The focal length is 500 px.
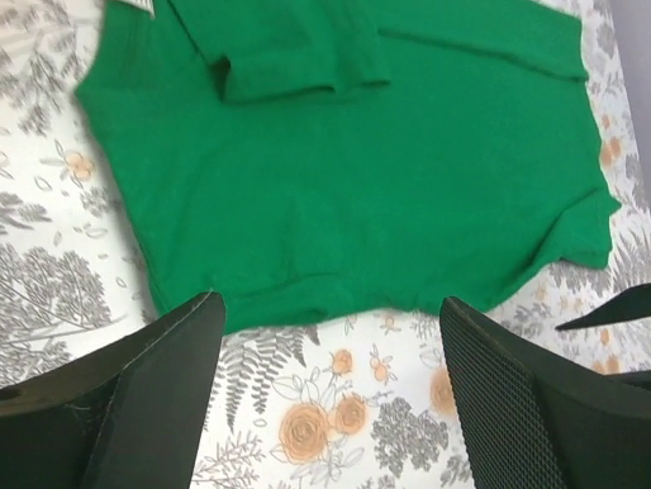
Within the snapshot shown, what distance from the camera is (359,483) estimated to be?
0.365 m

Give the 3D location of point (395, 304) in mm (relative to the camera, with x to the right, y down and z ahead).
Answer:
(56, 48, 392)

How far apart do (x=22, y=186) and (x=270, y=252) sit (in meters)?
0.150

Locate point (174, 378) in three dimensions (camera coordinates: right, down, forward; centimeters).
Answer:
(-3.3, 2.9, 10.9)

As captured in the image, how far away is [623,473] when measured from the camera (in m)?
0.056

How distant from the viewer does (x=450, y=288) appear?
17.40 inches

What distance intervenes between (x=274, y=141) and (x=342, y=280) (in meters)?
0.112

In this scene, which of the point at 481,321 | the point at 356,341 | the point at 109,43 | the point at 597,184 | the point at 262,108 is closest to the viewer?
the point at 481,321

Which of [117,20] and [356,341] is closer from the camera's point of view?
[117,20]

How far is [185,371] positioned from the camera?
0.117 m

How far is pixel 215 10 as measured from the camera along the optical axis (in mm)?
349

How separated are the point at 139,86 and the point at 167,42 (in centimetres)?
4.1

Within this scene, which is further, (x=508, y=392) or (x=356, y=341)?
(x=356, y=341)

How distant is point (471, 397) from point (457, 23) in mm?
486

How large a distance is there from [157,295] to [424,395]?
0.241m

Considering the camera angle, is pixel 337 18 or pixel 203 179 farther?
pixel 337 18

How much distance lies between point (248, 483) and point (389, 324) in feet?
0.526

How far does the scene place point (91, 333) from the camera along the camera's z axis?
11.01 inches

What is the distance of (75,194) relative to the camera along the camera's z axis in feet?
0.939

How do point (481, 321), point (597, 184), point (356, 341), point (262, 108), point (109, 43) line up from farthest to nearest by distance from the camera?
1. point (597, 184)
2. point (356, 341)
3. point (262, 108)
4. point (109, 43)
5. point (481, 321)

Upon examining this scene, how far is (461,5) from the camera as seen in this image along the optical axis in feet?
1.699

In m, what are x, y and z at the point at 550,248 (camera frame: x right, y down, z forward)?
(0.236, 0.005, 0.517)

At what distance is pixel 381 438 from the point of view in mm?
383
